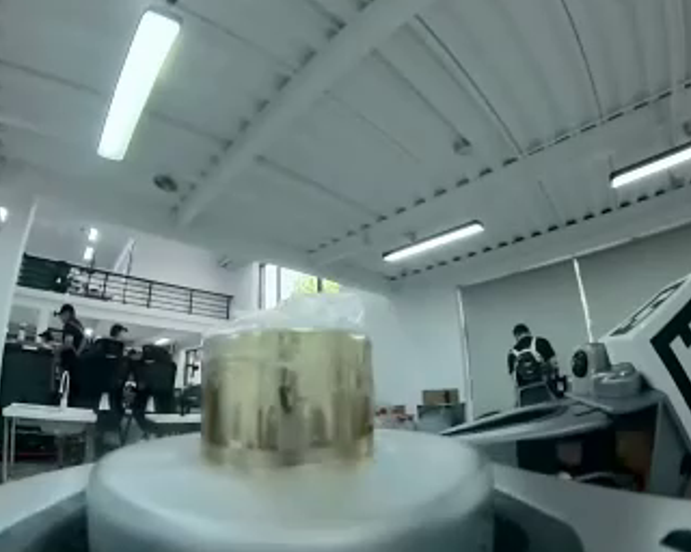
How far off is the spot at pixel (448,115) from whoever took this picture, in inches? About 96.7 in from the camera.
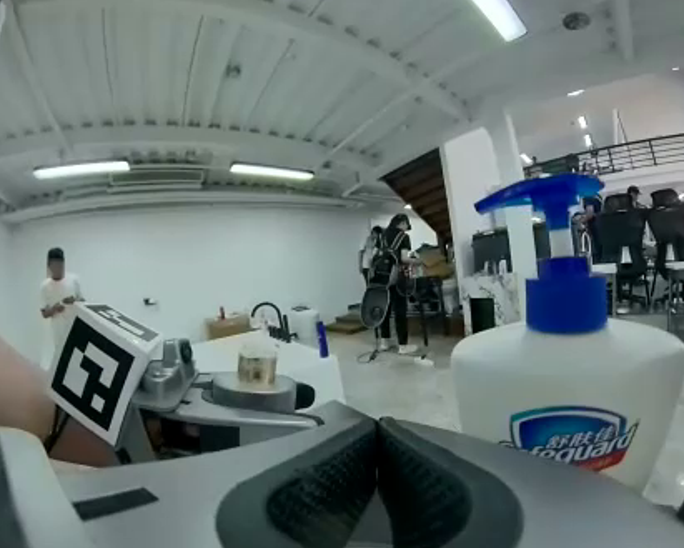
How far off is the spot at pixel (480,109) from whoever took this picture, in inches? About 101.4 in from the camera.
